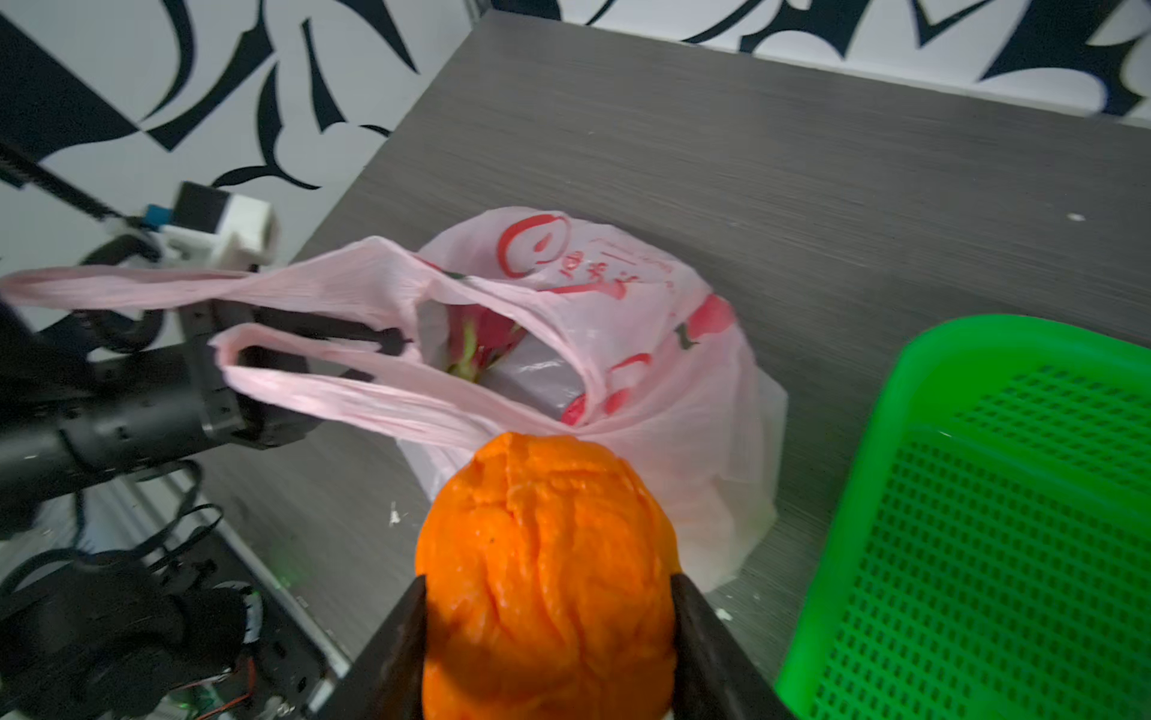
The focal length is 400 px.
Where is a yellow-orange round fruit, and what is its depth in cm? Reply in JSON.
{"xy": [545, 551], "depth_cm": 7.9}
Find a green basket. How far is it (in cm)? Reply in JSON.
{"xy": [977, 608], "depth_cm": 25.6}
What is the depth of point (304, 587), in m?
0.367
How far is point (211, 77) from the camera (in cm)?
43.5
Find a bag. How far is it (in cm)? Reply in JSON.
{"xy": [677, 401], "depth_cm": 21.5}
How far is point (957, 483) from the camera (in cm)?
28.3
